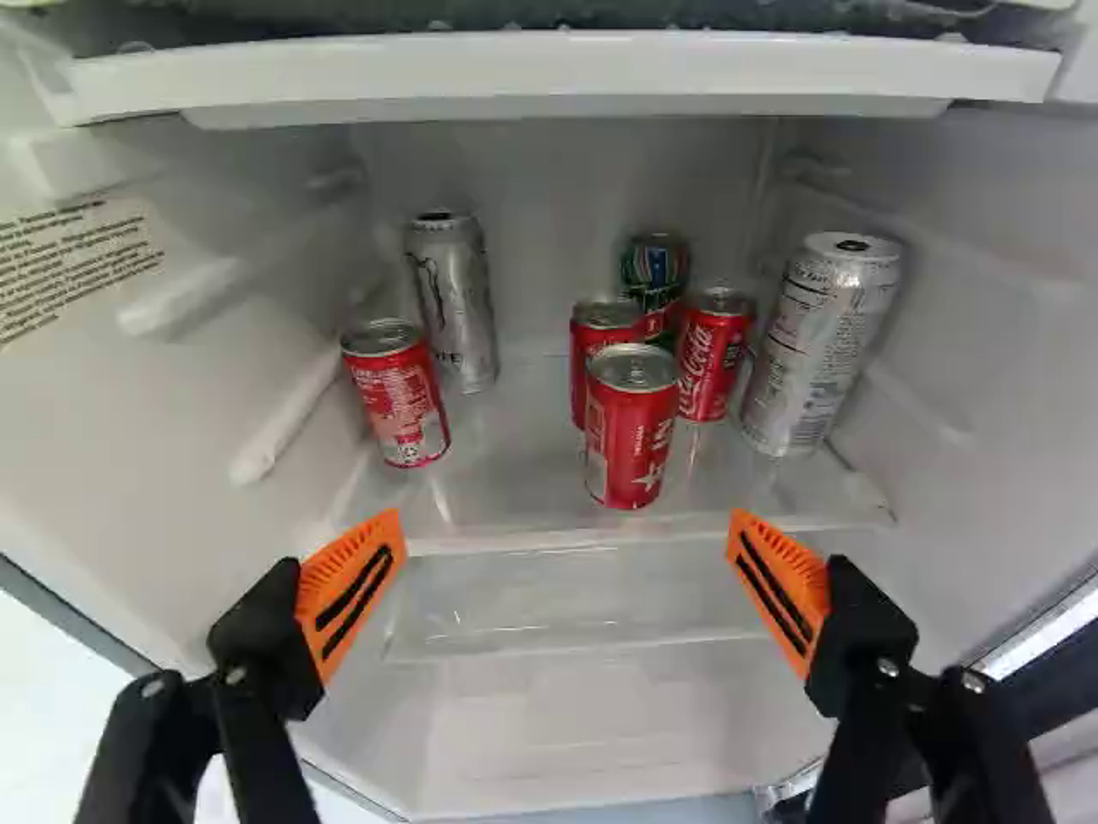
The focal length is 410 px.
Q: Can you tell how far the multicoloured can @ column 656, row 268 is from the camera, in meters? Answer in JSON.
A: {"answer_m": 0.378}
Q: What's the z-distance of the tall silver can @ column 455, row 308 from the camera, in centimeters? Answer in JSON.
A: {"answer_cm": 34.3}
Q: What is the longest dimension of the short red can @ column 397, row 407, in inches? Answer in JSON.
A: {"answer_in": 4.3}
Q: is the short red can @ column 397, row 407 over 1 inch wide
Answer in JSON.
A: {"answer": true}
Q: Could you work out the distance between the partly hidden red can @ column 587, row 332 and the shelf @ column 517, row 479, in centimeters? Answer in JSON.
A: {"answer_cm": 12.7}
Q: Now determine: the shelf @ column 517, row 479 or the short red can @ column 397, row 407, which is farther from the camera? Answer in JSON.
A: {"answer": "shelf"}
